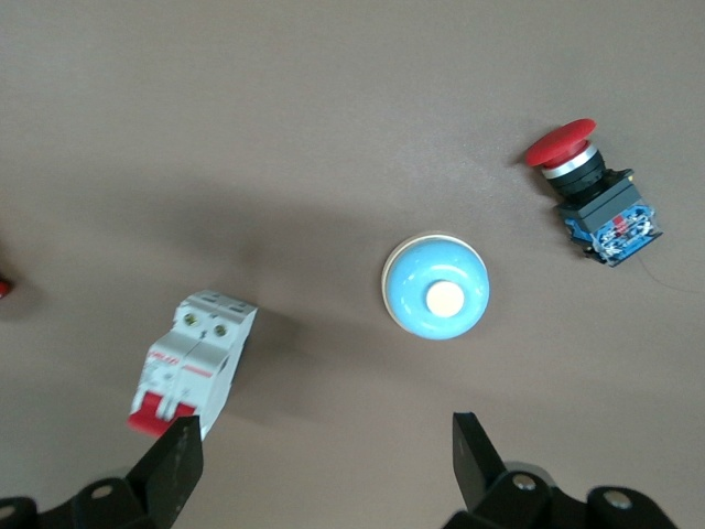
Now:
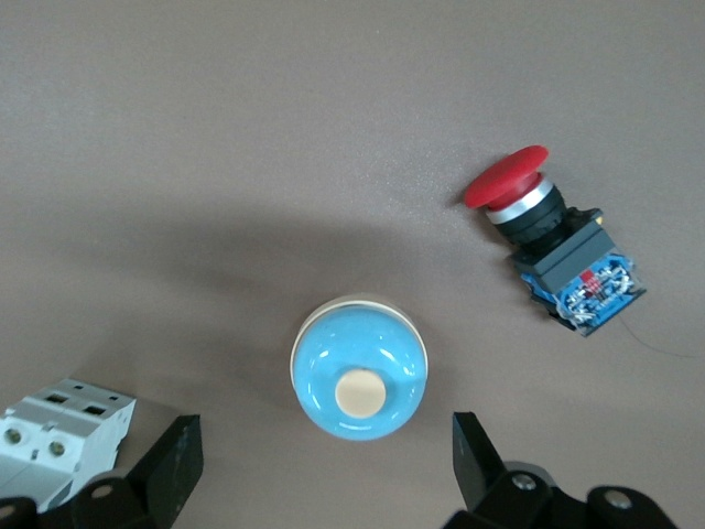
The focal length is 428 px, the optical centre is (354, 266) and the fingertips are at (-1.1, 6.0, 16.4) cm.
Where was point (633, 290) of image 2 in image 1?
[653, 233]
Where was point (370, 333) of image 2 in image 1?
[450, 257]
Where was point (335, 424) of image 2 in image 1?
[421, 325]
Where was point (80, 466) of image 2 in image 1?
[233, 346]
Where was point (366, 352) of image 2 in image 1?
[448, 270]
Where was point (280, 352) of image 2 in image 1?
[371, 278]
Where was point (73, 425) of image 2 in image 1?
[228, 316]
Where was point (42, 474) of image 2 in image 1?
[211, 347]
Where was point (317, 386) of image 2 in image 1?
[410, 295]
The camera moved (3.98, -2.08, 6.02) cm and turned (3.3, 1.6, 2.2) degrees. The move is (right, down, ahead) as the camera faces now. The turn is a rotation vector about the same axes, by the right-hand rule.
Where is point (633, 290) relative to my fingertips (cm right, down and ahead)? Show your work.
Match in image 1: (653, 233)
Lens distortion: small
Without the rotation = (653, 233) rotated by (-3.3, -1.6, -2.2) degrees = (634, 247)
Disparity in y = 247 - 290 = -43 px
Pixels from centre = 247 - 266 = -19 px
Depth = (focal length * move down - pixels from centre * move ahead) / disparity = (428 * (-2.08) - (-19) * 6.02) / (-43) = (-890.24 - (-114.38)) / (-43) = -775.86 / (-43) = 18.0 cm
Right of the camera ~ 11.9 cm
Down from the camera ~ 1.0 cm
From the fingertips = (right, down, depth) - fingertips = (11.9, 1.0, 18.0) - (-1.1, 6.0, 16.4) = (13.0, -5.0, 1.6) cm
Between the fingers? no
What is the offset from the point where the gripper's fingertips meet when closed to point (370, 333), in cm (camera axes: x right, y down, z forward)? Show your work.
Match in image 1: (450, 257)
Lens distortion: small
Without the rotation = (450, 257) rotated by (-3.3, -1.6, -2.2) degrees = (438, 278)
Disparity in x = 438 - 370 = 68 px
Pixels from centre = 438 - 354 = 84 px
Depth = (focal length * move right - pixels from centre * move ahead) / disparity = (428 * 3.98 - 84 * 6.02) / 68 = (1703.44 - 505.68) / 68 = 1197.76 / 68 = 17.6 cm
Right of the camera = (x - centre x) * depth / focal length = (370 - 354) * 17.6 / 428 = 0.7 cm
Down from the camera = (y - centre y) * depth / focal length = (333 - 266) * 17.6 / 428 = 2.8 cm
From the fingertips = (right, down, depth) - fingertips = (0.7, 2.8, 17.6) - (-1.1, 6.0, 16.4) = (1.8, -3.2, 1.2) cm
Between the fingers? no
